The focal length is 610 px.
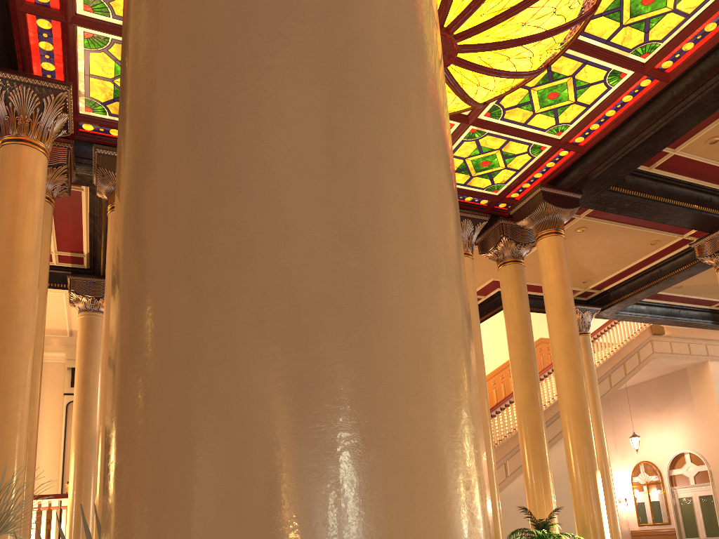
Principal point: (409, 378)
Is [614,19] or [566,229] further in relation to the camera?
[566,229]

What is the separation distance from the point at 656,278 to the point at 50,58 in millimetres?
9600

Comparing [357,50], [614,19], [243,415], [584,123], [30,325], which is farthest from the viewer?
[584,123]

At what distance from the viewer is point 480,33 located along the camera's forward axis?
15.4ft

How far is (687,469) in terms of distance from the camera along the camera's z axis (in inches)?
680

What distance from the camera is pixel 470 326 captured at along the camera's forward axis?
1.95ft

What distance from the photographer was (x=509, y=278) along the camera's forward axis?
8.16 metres

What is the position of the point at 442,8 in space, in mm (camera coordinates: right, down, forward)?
(211, -2662, 4397)

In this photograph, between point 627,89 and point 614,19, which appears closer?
point 614,19

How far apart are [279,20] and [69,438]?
13771mm

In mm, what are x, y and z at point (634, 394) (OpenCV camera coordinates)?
(7041, 514, 18929)

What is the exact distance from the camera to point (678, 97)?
624 centimetres

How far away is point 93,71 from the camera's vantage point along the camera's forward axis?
17.7 feet

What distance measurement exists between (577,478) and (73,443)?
6562 millimetres

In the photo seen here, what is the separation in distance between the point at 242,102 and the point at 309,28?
0.30 ft

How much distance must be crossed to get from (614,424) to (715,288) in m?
7.92

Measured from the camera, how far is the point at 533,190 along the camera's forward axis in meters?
7.45

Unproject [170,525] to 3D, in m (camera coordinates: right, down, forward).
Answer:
(-0.17, 0.10, 0.43)

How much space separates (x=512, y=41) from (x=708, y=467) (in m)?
14.7

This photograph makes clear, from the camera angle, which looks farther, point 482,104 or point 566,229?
point 566,229

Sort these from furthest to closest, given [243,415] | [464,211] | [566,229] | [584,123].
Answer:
[566,229]
[464,211]
[584,123]
[243,415]

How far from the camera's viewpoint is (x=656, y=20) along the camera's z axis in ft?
17.8

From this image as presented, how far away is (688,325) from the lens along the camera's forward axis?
1380 centimetres
